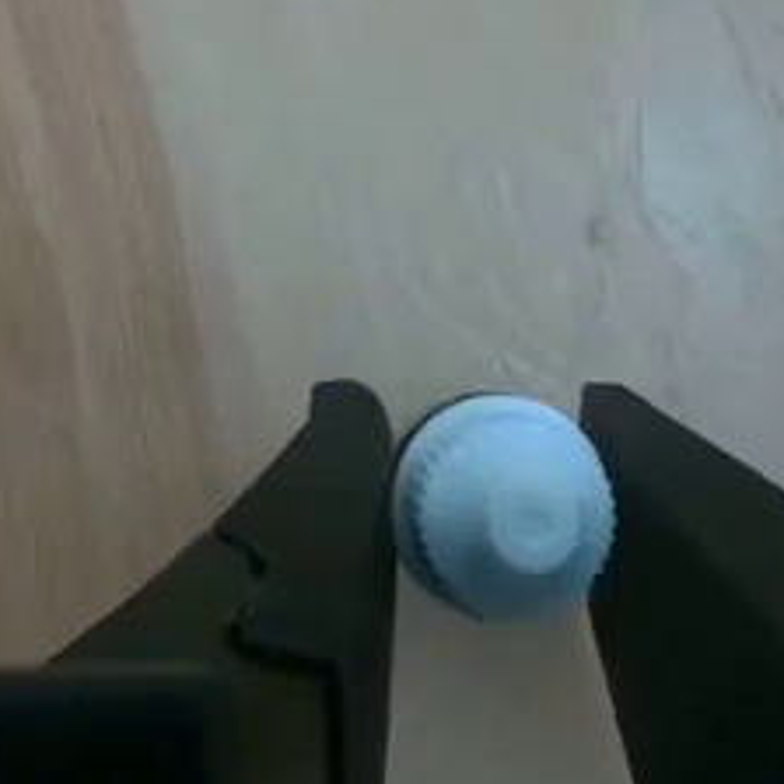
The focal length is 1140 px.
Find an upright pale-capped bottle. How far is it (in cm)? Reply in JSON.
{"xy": [502, 509], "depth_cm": 7.9}
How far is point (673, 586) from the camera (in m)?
0.076
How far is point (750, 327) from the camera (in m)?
0.122
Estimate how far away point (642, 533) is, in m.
0.082
